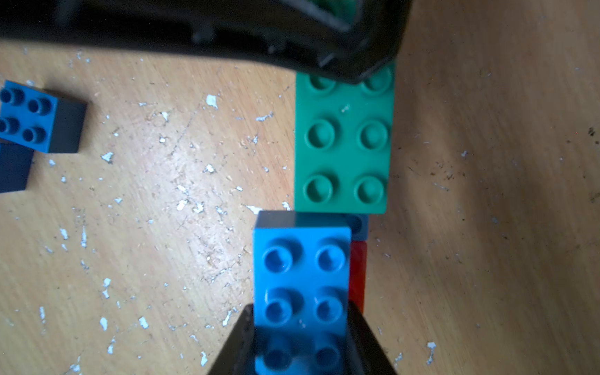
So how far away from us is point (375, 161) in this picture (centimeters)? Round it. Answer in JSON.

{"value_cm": 7}

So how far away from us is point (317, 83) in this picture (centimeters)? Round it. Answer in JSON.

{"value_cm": 7}

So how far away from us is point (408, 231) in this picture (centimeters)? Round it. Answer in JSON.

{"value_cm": 16}

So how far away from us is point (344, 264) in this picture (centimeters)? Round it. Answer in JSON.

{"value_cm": 7}

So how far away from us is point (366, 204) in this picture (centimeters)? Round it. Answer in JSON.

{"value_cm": 7}

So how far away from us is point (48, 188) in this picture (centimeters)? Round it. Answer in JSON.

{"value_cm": 15}

